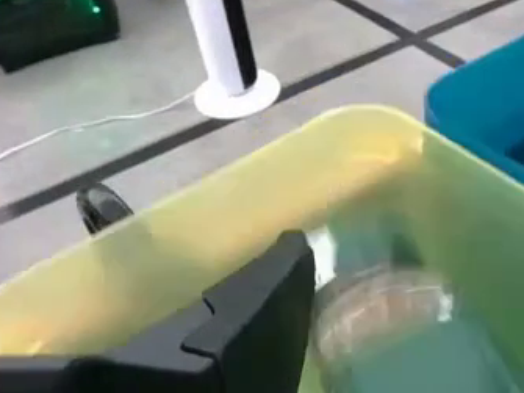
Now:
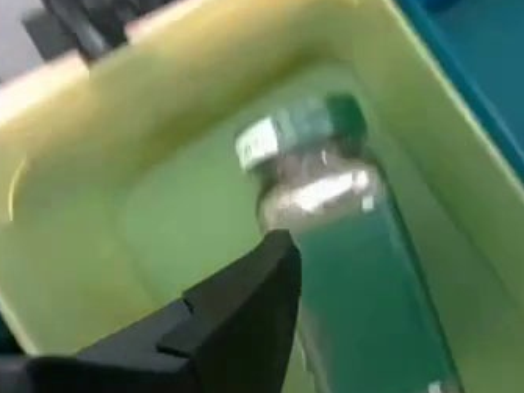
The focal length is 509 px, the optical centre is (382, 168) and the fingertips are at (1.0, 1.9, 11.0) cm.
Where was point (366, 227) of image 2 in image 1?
[446, 334]
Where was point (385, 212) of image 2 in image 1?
[464, 323]
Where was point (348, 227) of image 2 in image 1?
[423, 336]
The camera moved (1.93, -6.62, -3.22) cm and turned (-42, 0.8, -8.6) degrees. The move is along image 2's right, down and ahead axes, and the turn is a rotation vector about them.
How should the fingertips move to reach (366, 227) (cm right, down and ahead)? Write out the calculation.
Match in image 1: (446, 334)
Lens distortion: small
Corrected for the turn = (446, 334) rotated by (42, -0.8, 8.6) degrees = (444, -48)
Parallax in y = -48 - 227 = -275 px
Pixels from centre = -48 - 168 = -216 px
Depth = (focal length · move down - pixels from centre · move ahead) / parallax = (509 · (-6.62) - (-216) · (-3.22)) / (-275) = (-3369.58 - 695.52) / (-275) = -4065.1 / (-275) = 14.8 cm
Right of the camera = (x - centre x) · depth / focal length = (366 - 382) · 14.8 / 509 = -0.5 cm
Down from the camera = (y - centre y) · depth / focal length = (227 - 168) · 14.8 / 509 = 1.7 cm
Offset = (right, down, depth) - fingertips = (-0.5, 1.7, 14.8) - (1.0, 1.9, 11.0) = (-1.5, -0.2, 3.8) cm
Between the fingers? no
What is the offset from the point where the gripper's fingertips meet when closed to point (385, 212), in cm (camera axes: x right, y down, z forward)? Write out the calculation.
Match in image 1: (464, 323)
Lens distortion: small
Corrected for the turn = (464, 323) rotated by (42, -0.8, 8.6) degrees = (465, -57)
Parallax in y = -57 - 212 = -269 px
Pixels from centre = -57 - 168 = -225 px
Depth = (focal length · move down - pixels from centre · move ahead) / parallax = (509 · (-6.62) - (-225) · (-3.22)) / (-269) = (-3369.58 - 724.5) / (-269) = -4094.08 / (-269) = 15.2 cm
Right of the camera = (x - centre x) · depth / focal length = (385 - 382) · 15.2 / 509 = 0.1 cm
Down from the camera = (y - centre y) · depth / focal length = (212 - 168) · 15.2 / 509 = 1.3 cm
Offset = (right, down, depth) - fingertips = (0.1, 1.3, 15.2) - (1.0, 1.9, 11.0) = (-0.9, -0.6, 4.2) cm
Between the fingers? no
